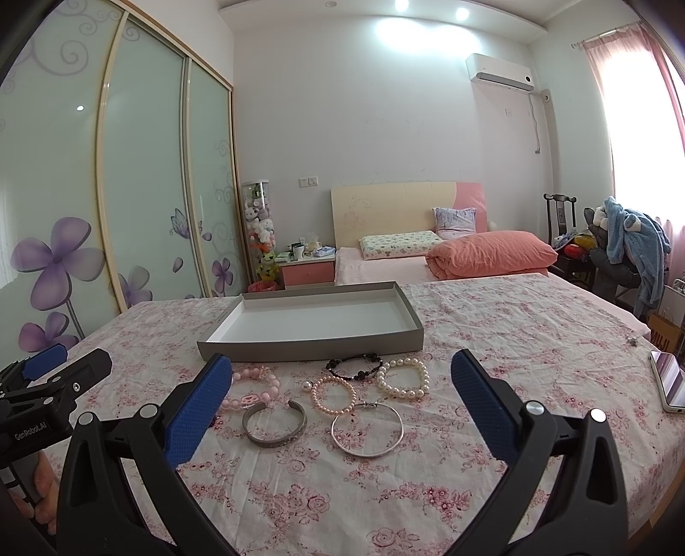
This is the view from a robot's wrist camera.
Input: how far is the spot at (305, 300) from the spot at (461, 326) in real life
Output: 12.0 inches
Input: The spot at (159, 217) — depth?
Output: 47.9 inches
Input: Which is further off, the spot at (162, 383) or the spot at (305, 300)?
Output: the spot at (305, 300)
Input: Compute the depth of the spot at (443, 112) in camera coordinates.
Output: 82.8 inches
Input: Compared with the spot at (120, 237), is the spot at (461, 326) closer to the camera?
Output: yes
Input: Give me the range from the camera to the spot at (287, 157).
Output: 88.9 inches
